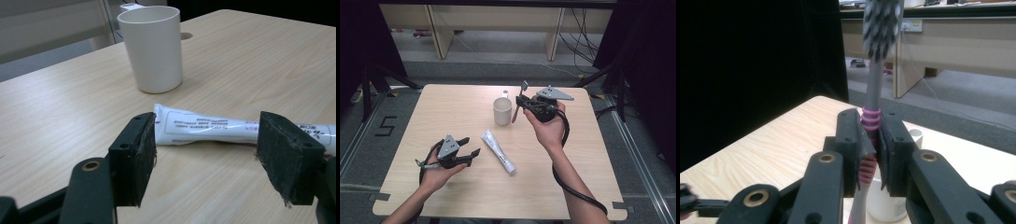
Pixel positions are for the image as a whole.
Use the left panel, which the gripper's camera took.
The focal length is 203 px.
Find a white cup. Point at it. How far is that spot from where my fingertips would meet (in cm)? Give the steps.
Where the fingertips would meet: at (209, 123), depth ≈ 11.2 cm
White cup: at (152, 47), depth ≈ 23.5 cm
Forward = object depth − fingertip depth = 23.5 − 11.2 = 12.3 cm
Right of the fingertips ≈ -5.5 cm
Down from the fingertips ≈ -8.2 cm
Straight-line distance = √(forward² + right² + down²) = √(12.3² + (-5.5)² + (-8.2)²) = 15.8 cm
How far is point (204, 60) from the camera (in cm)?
35.4
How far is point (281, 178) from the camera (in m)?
0.081
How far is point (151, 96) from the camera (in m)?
0.278
